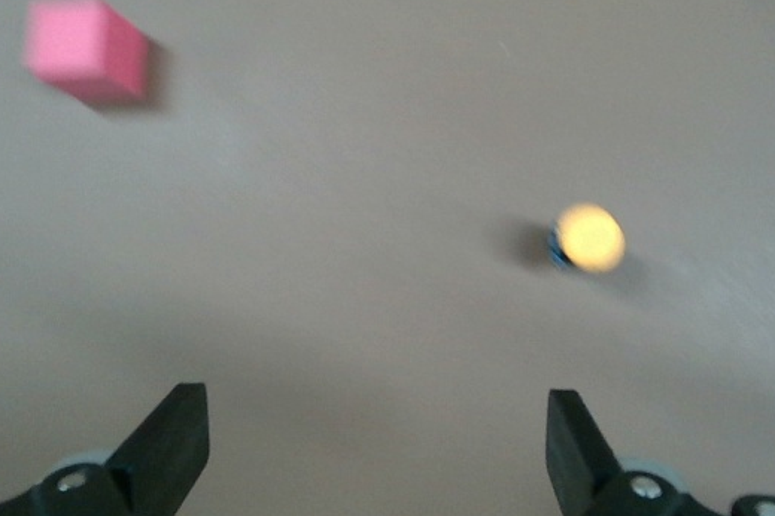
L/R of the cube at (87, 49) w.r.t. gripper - Left
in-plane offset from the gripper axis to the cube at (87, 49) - 0.25m to the left and 0.16m up
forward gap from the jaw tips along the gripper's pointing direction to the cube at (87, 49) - 0.30m
